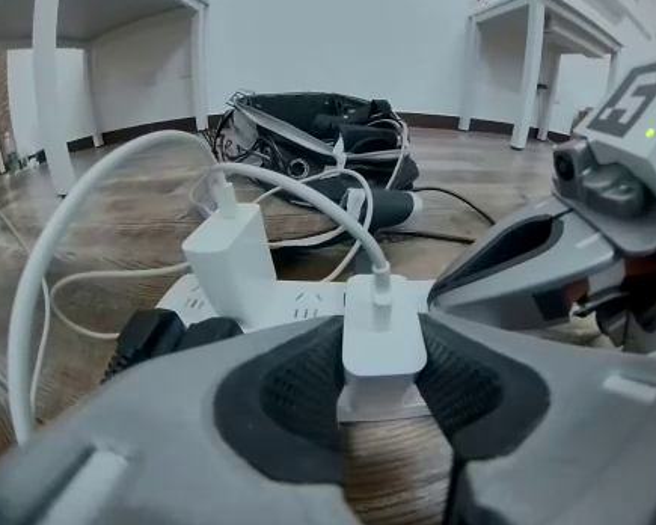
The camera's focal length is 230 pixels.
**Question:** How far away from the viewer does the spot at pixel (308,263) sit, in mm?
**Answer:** approx. 247 millimetres

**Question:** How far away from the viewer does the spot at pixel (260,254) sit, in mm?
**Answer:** approx. 152 millimetres

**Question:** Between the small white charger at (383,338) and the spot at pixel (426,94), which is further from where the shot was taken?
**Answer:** the spot at pixel (426,94)

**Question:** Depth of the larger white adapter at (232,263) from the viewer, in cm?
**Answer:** approx. 12.0 centimetres

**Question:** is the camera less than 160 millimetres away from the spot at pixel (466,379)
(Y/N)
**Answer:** Y

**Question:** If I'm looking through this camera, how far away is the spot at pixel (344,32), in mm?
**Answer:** approx. 836 millimetres

